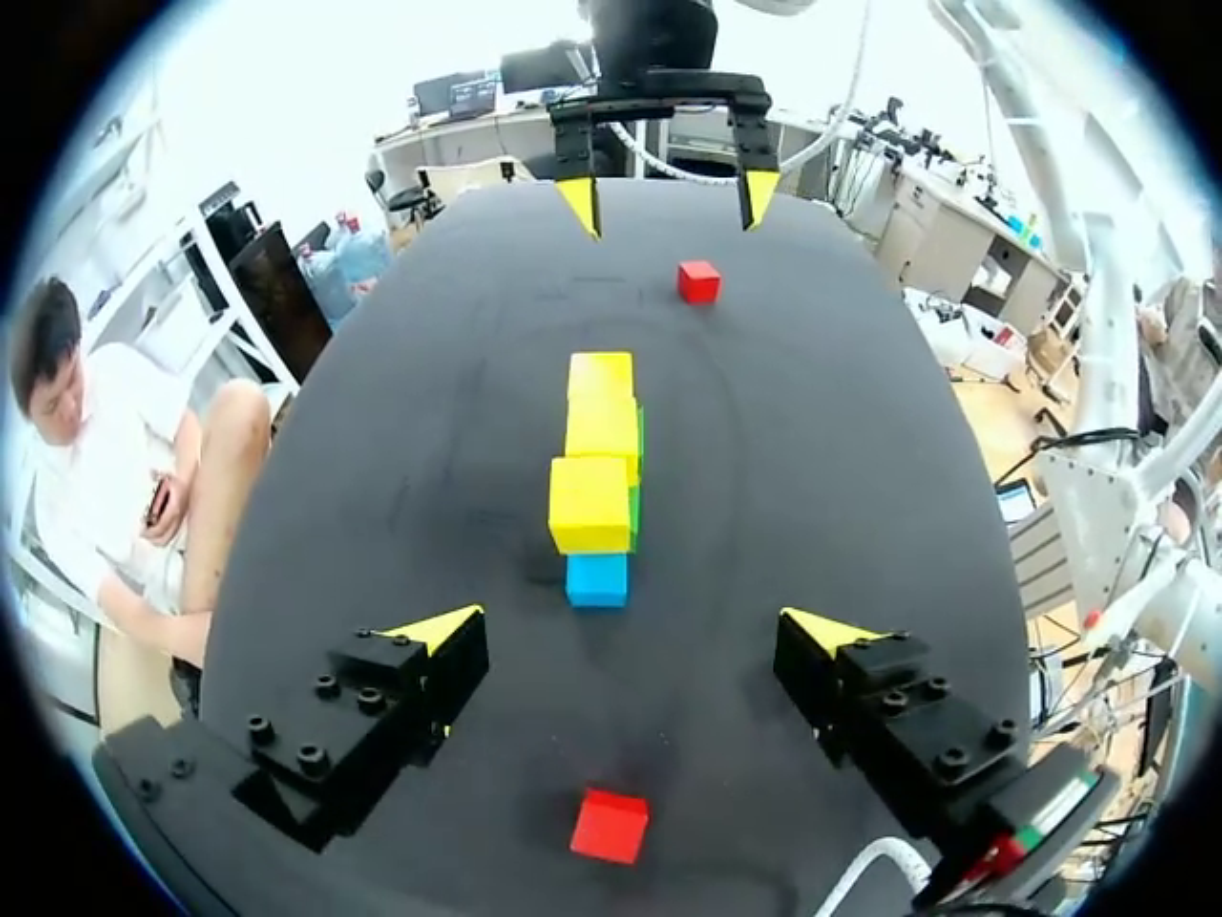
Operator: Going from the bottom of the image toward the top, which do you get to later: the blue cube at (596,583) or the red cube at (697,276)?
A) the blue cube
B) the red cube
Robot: B
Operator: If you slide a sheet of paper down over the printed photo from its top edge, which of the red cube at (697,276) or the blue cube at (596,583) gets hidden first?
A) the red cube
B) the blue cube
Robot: A
